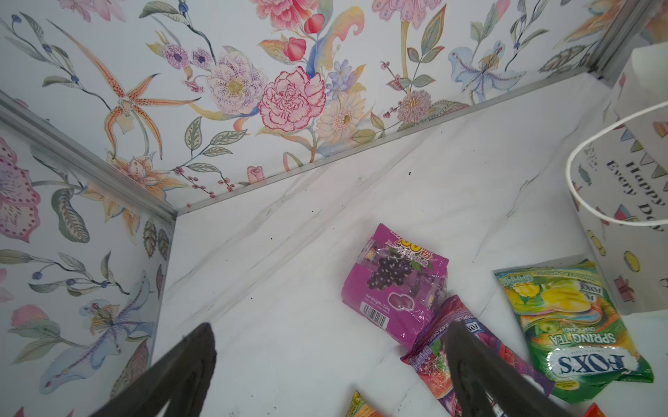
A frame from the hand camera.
The sideways correction needed to align the end effector with the grape pack located at 394,285 is 10.1cm to the right.
Measured from the camera, the grape pack located at 394,285 is 37.0cm away.
